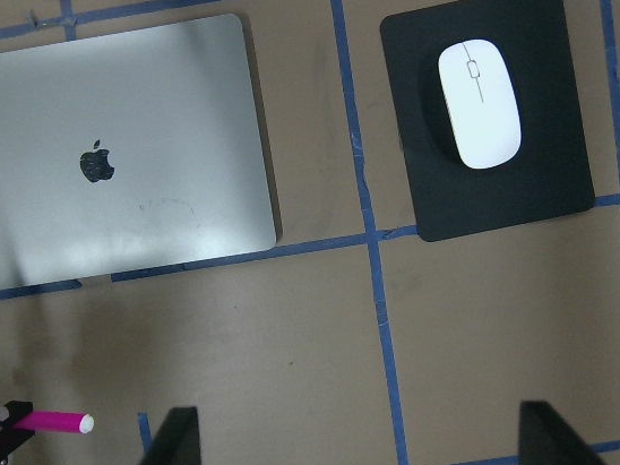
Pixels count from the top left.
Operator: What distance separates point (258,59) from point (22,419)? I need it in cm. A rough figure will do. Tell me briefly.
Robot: It's about 36 cm.
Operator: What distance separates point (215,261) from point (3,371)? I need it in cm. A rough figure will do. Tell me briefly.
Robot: It's about 24 cm.
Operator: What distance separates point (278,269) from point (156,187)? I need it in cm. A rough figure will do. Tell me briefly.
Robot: It's about 14 cm.
